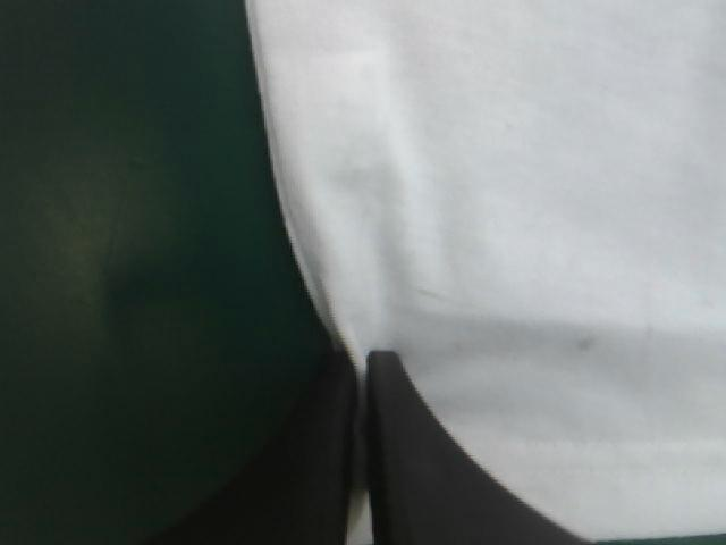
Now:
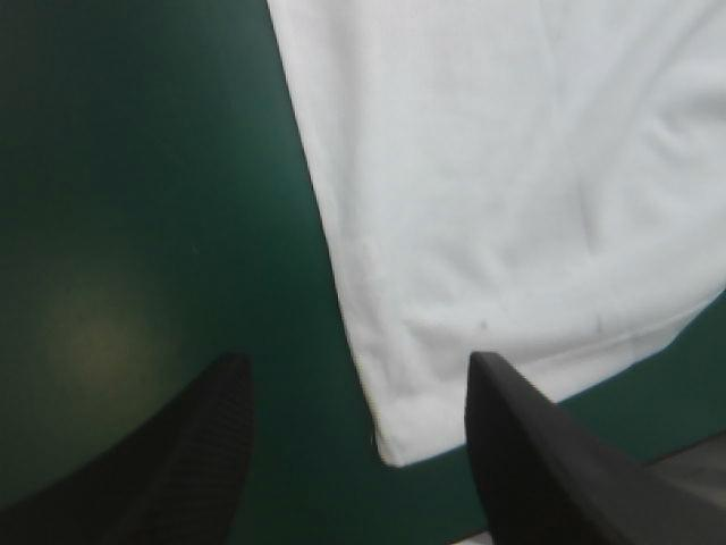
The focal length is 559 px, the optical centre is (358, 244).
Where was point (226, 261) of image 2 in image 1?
out of view
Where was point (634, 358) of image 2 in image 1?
out of view
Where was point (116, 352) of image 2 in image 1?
out of view
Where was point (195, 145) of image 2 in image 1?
out of view
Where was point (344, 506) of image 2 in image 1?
out of view
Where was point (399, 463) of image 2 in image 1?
out of view
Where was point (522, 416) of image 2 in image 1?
on the gripper
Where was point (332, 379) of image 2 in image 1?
out of view
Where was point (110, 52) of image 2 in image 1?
out of view
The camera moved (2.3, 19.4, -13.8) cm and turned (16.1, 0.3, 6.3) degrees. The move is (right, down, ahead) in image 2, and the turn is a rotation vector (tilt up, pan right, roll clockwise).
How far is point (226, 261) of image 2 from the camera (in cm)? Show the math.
Match in image 1: out of view, so can't triangulate
Depth ≈ 24.4 cm
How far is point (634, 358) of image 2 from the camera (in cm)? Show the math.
Match in image 1: out of view, so can't triangulate
Depth ≈ 25.7 cm
